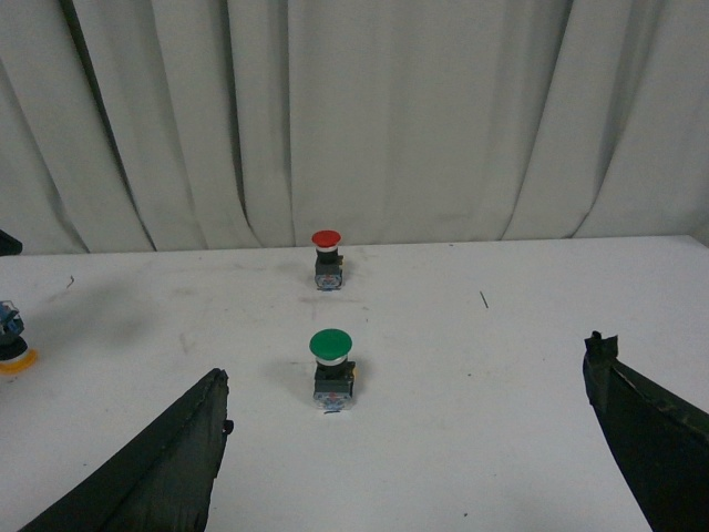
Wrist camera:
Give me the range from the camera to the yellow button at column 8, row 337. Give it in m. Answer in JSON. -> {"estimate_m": 0.467}
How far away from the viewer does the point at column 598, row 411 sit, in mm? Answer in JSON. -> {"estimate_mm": 97}
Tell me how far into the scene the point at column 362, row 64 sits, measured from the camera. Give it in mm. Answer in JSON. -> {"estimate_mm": 547}
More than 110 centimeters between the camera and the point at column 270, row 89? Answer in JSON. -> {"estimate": false}
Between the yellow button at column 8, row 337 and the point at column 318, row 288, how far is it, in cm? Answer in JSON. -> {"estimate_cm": 35.6}
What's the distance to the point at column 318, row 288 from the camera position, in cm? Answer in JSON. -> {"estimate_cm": 61.7}
